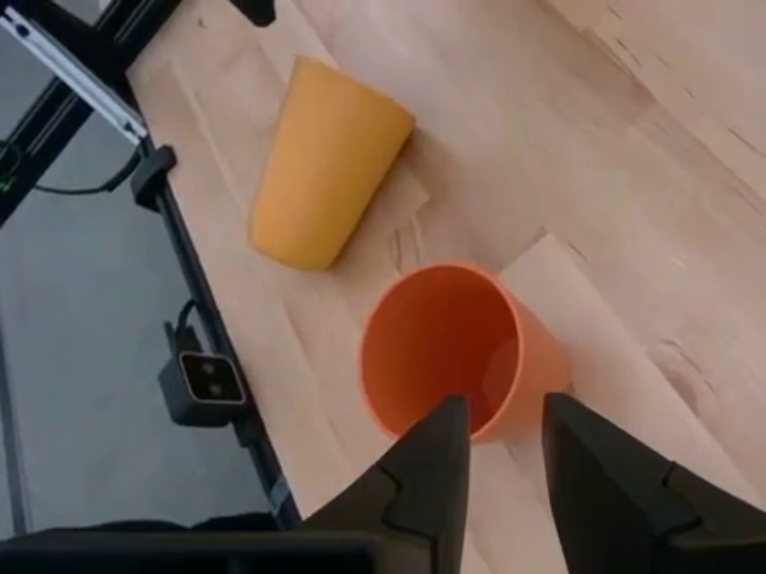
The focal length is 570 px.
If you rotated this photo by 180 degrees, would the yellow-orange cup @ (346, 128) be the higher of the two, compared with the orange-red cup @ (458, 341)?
no
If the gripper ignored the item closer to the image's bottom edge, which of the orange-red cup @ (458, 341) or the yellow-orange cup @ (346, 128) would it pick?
the yellow-orange cup
